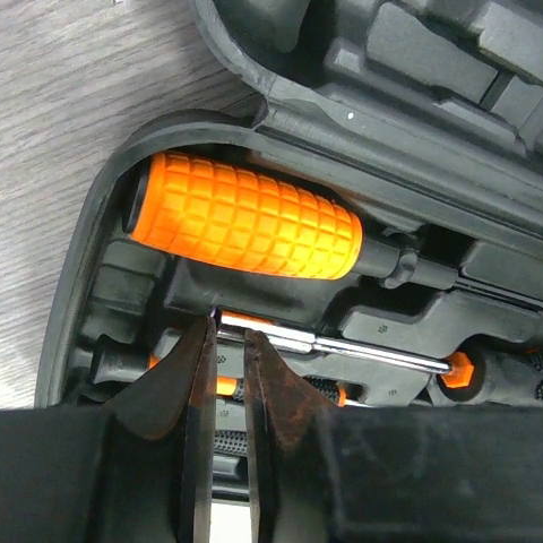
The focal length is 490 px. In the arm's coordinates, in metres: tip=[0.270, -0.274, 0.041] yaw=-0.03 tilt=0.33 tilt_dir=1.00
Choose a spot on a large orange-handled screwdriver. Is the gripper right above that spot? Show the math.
Large orange-handled screwdriver: at (215, 214)
Spot straight below the gripper: (224, 310)
Offset right in the image ≈ -0.005 m
Offset up in the image ≈ 0.044 m
Image right, in the arm's axes = (cos(yaw), sin(yaw)) = (cos(-0.03), sin(-0.03)) = (1.000, -0.030)
Image up, in the arm's axes = (-sin(yaw), cos(yaw)) = (0.030, 1.000)
Move = offset right * image right + offset up * image up = -0.005 * (1.000, -0.030) + 0.044 * (0.030, 1.000) = (-0.004, 0.044) m
Target = tip + move = (0.270, -0.274) + (-0.004, 0.044) = (0.266, -0.230) m
Length of the move = sqrt((-0.004)^2 + 0.044^2) = 0.044 m
Lined up (within 0.02 m)? 0.044 >= 0.02, so no
